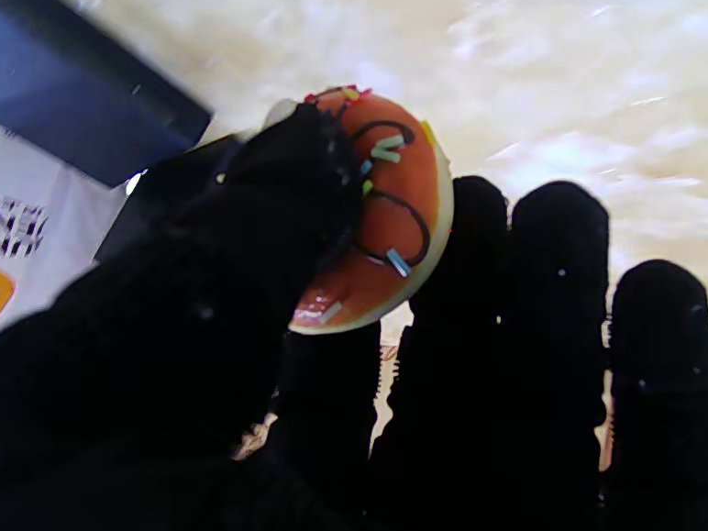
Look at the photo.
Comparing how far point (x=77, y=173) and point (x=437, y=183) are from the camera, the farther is point (x=77, y=173).
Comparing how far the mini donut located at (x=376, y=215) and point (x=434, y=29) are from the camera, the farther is point (x=434, y=29).
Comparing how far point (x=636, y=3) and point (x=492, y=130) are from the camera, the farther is point (x=492, y=130).
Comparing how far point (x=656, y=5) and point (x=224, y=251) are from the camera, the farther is point (x=656, y=5).
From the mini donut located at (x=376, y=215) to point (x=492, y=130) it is one hundred forty-nine millimetres.
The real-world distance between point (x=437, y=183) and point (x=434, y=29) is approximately one hundred fourteen millimetres.
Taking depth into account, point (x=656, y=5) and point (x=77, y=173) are three hundred fifty-eight millimetres apart.
